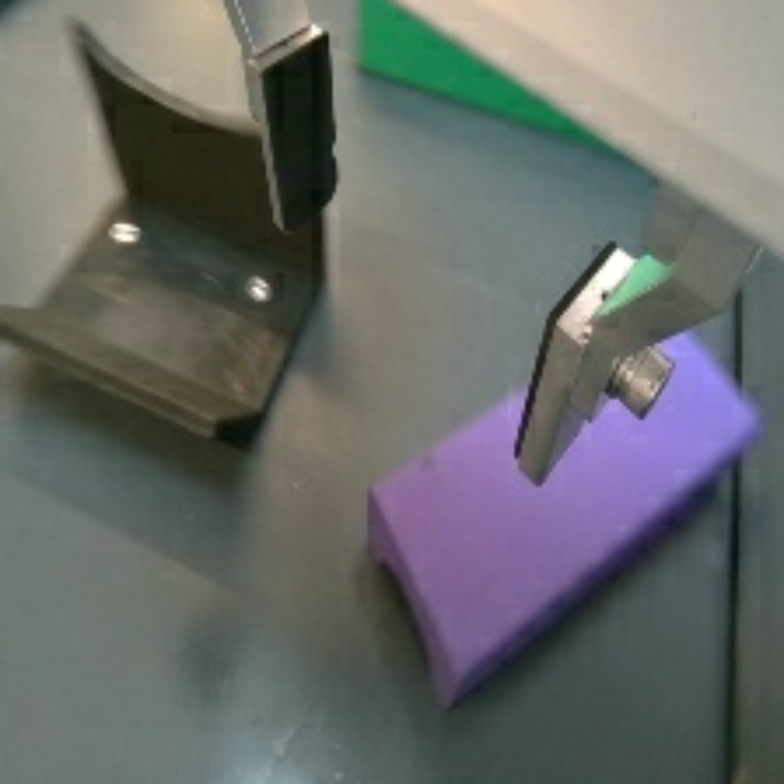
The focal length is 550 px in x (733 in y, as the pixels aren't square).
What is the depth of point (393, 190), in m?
0.32
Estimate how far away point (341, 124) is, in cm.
34.3
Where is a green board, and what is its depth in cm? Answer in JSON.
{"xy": [397, 43], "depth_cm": 34.9}
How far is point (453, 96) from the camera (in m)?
0.36
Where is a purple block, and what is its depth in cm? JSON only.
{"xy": [484, 558], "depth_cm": 18.6}
